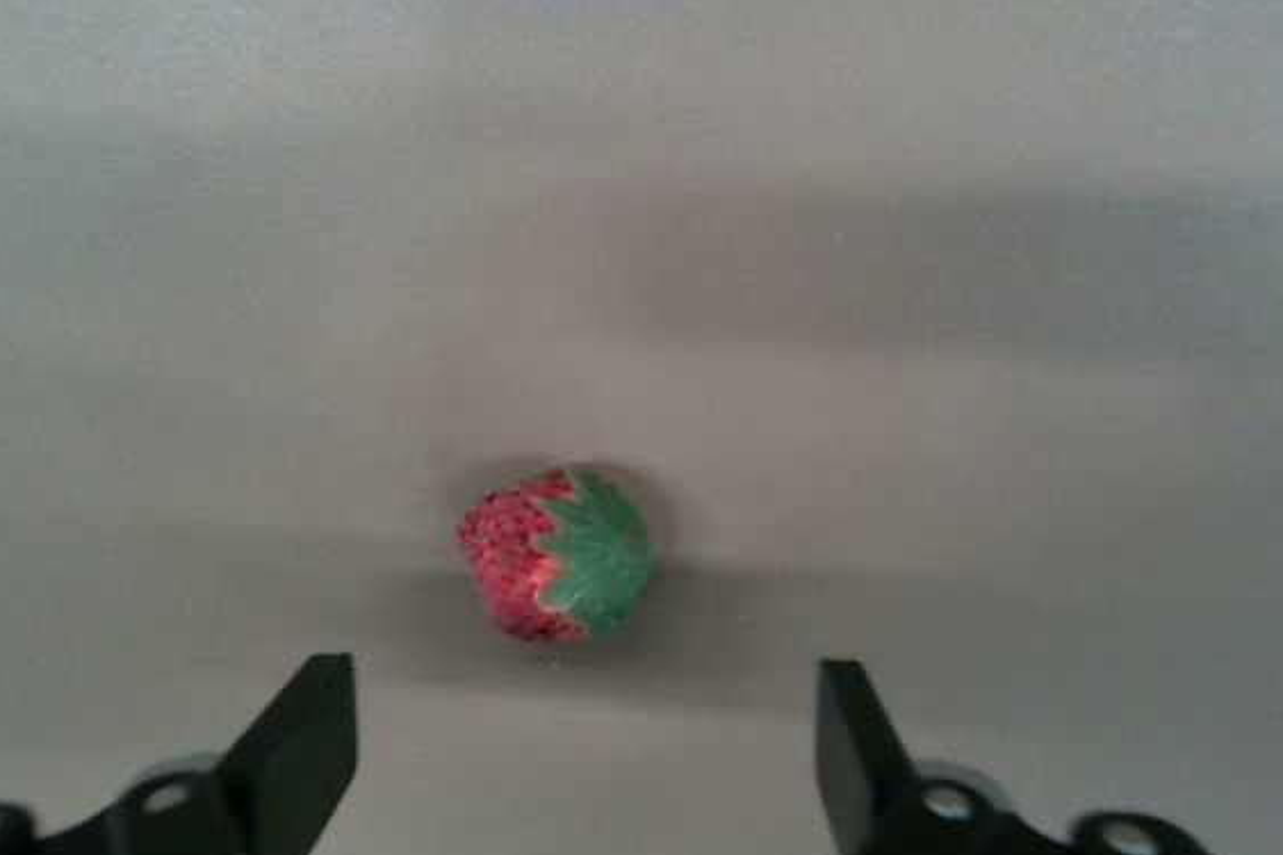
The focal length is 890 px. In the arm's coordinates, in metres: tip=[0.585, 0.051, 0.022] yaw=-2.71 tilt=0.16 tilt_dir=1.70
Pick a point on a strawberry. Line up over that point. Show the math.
Strawberry: pixel (552, 543)
Going straight down, the gripper lands at: (607, 606)
Offset right in the image ≈ -0.006 m
Offset up in the image ≈ 0.027 m
Image right, in the arm's axes = (cos(yaw), sin(yaw)) = (cos(-2.71), sin(-2.71)) = (-0.908, -0.418)
Image up, in the arm's axes = (-sin(yaw), cos(yaw)) = (0.418, -0.908)
Move = offset right × image right + offset up × image up = -0.006 × (-0.908, -0.418) + 0.027 × (0.418, -0.908) = (0.017, -0.022) m
Target = tip + move = (0.585, 0.051) + (0.017, -0.022) = (0.602, 0.029) m
Distance to move = √(0.017² + (-0.022)²) = 0.028 m
Already lined up (within 0.02 m)? 0.028 ≥ 0.02, so no
